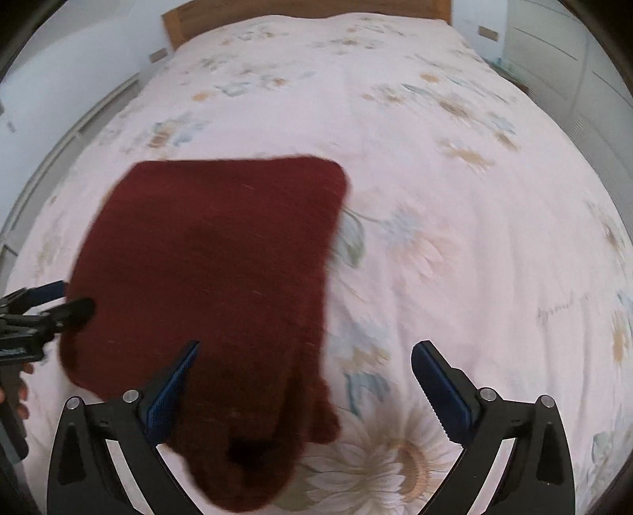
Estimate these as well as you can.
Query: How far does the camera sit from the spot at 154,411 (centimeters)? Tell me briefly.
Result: 5.8 centimetres, roughly.
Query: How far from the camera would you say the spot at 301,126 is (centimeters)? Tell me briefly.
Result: Approximately 30.0 centimetres.
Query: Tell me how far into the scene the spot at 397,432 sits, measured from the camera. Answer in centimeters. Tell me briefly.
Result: 13.6 centimetres.
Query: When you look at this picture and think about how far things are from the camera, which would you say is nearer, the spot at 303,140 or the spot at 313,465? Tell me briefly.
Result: The spot at 313,465 is closer to the camera.
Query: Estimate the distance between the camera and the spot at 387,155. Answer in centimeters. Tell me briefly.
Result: 25.3 centimetres.
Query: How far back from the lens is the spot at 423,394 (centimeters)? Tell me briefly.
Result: The camera is 14.6 centimetres from the spot at 423,394.
